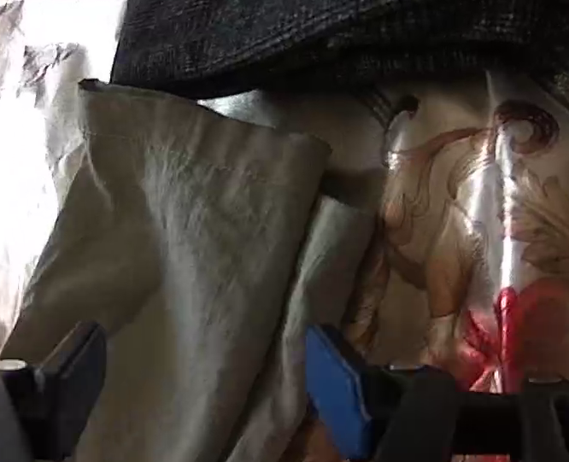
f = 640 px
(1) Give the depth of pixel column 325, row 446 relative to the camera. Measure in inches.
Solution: 7.3 in.
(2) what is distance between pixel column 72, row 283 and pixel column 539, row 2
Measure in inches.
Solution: 6.8 in.
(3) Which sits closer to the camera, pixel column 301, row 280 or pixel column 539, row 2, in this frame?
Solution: Pixel column 539, row 2.
